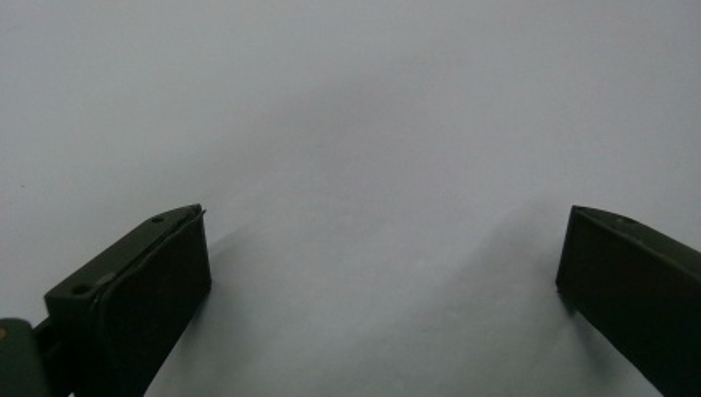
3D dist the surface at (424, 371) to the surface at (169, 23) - 6 inches
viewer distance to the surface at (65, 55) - 5 inches
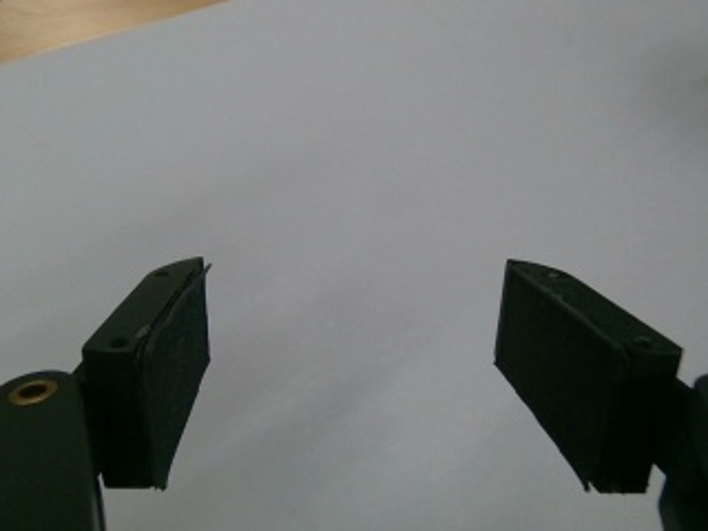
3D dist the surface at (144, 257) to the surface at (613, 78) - 12 inches
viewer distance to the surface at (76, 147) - 8 inches
